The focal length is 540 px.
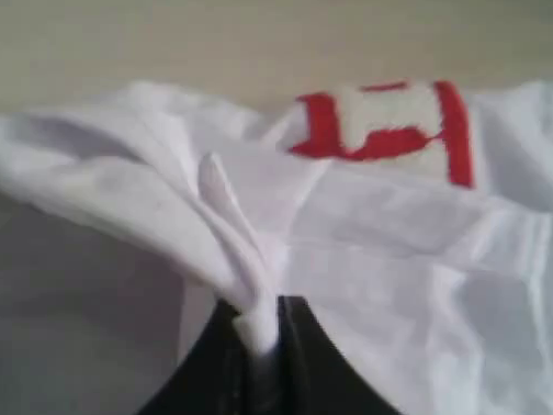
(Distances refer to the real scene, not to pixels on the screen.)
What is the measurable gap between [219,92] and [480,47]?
0.156 m

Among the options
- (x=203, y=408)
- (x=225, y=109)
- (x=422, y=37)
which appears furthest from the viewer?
(x=422, y=37)

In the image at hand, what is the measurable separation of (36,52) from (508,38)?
25.5 centimetres

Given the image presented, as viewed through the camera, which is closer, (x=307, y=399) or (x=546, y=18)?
(x=307, y=399)

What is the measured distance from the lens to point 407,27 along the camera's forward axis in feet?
0.978

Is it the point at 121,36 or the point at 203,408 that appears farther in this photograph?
the point at 121,36

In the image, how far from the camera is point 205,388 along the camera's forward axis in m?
0.081

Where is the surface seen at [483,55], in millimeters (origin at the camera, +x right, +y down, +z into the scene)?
(116, -85, 308)

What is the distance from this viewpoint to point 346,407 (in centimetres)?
7.5

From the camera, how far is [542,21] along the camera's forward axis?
0.330 metres

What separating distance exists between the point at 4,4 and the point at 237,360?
22.0 centimetres

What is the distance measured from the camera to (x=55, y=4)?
244 mm

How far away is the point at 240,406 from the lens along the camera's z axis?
0.085 m

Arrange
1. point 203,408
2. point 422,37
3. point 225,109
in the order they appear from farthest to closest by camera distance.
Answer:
point 422,37 → point 225,109 → point 203,408

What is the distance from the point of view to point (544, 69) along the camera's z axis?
0.317m

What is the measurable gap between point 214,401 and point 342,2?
258 millimetres

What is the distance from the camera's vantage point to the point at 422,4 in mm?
306

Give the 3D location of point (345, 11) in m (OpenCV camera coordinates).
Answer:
(0.037, -0.105, 0.289)

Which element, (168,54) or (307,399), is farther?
(168,54)

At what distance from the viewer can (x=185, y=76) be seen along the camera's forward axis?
251 millimetres

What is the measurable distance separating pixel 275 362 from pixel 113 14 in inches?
8.14

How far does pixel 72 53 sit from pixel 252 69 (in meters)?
0.083

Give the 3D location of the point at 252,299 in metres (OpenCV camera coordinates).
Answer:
(-0.005, 0.018, 0.109)
